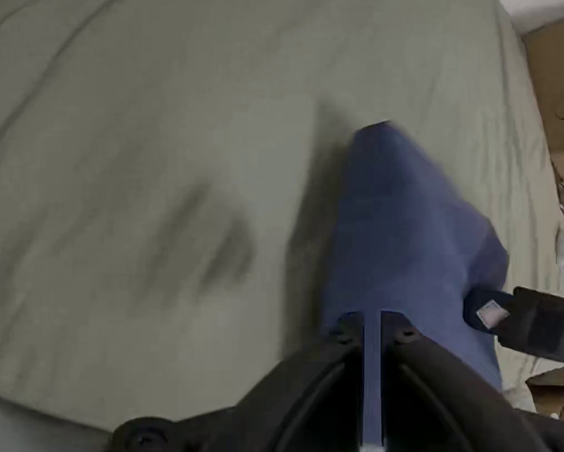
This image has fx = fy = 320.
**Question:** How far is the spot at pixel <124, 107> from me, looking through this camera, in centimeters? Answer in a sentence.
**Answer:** The spot at pixel <124, 107> appears at a camera distance of 13.9 cm.

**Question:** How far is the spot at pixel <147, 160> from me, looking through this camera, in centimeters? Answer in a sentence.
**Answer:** The spot at pixel <147, 160> appears at a camera distance of 14.5 cm.

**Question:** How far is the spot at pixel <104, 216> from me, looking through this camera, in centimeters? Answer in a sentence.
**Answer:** The spot at pixel <104, 216> appears at a camera distance of 13.2 cm.

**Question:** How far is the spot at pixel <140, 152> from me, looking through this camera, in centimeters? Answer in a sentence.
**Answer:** The spot at pixel <140, 152> appears at a camera distance of 14.4 cm.

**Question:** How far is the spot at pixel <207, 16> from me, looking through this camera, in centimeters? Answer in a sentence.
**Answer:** The spot at pixel <207, 16> appears at a camera distance of 16.6 cm.

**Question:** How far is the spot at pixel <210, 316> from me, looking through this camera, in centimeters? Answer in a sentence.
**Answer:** The spot at pixel <210, 316> appears at a camera distance of 15.3 cm.

